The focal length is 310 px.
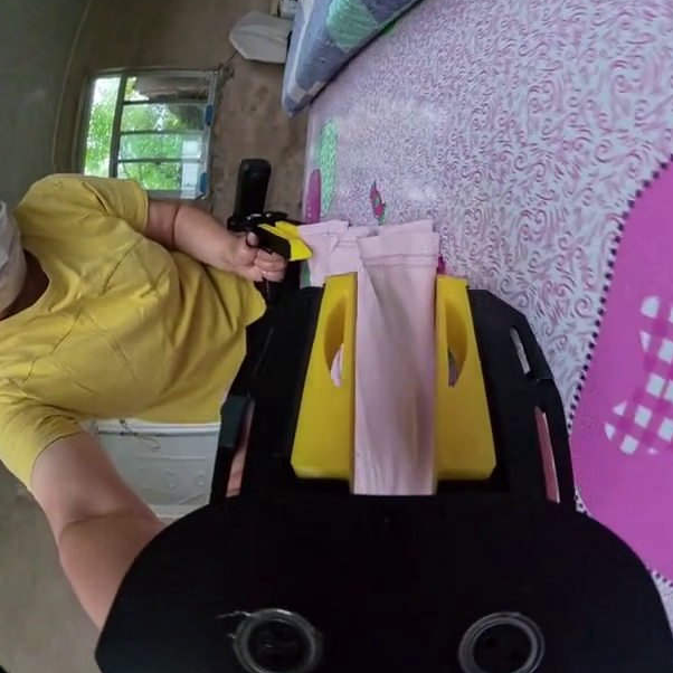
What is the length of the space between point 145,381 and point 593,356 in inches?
23.04

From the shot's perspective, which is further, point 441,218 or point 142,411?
point 142,411

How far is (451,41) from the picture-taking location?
0.126 meters

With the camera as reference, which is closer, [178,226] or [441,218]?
[441,218]

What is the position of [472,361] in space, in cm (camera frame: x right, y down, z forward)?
(3.6, 0.8, 8.1)

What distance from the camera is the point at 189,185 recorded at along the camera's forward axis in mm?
2318

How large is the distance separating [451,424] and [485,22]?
0.191 meters

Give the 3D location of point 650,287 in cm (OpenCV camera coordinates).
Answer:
(9.6, -1.1, 6.4)

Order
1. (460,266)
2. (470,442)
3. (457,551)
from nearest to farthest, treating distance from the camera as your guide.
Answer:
(457,551), (470,442), (460,266)

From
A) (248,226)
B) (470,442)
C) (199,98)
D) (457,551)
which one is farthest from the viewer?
(199,98)

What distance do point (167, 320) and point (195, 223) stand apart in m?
0.183

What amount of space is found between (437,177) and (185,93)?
300.9 centimetres

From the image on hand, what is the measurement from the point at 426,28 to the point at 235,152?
2684mm

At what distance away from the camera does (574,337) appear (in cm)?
9.5

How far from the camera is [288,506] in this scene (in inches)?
2.14

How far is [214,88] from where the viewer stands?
80.97 inches

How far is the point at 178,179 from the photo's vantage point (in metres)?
2.280

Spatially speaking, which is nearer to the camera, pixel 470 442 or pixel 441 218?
pixel 470 442

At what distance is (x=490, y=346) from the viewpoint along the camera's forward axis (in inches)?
3.29

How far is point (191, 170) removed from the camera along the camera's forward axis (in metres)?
2.285

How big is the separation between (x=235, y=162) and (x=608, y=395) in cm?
281.3

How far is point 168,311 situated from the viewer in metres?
0.484

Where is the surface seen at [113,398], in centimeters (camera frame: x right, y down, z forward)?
(-37.9, 11.7, 46.9)
